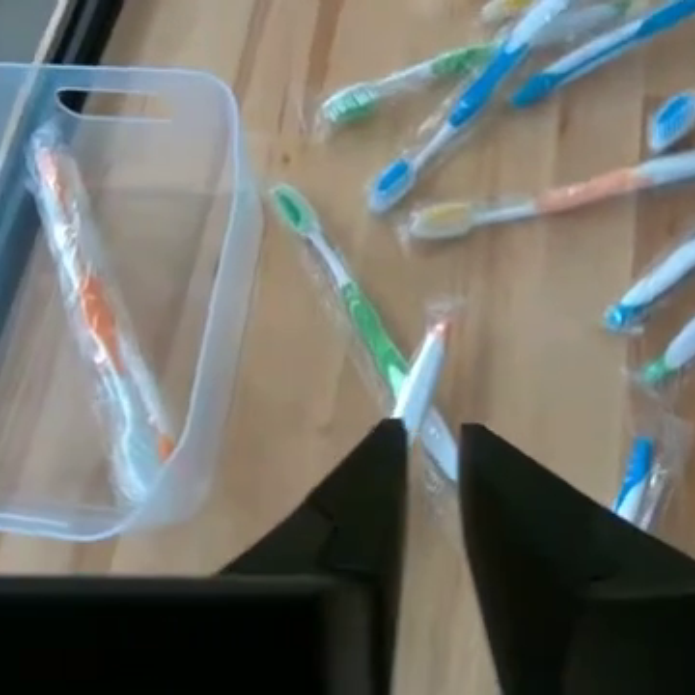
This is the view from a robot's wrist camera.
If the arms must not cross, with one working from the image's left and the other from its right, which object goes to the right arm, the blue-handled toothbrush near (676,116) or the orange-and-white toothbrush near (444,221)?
the blue-handled toothbrush
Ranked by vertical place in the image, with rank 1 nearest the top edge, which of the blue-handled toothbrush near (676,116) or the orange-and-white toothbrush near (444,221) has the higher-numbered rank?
the orange-and-white toothbrush
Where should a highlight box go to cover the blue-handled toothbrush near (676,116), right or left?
right
